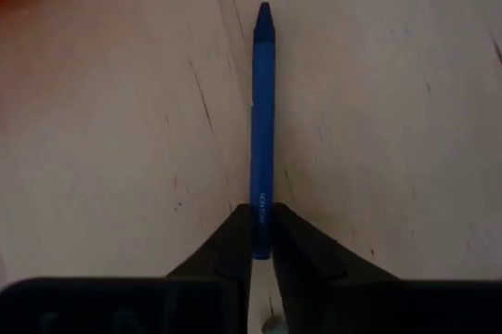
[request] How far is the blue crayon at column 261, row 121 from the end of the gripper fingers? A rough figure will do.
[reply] around 2 inches
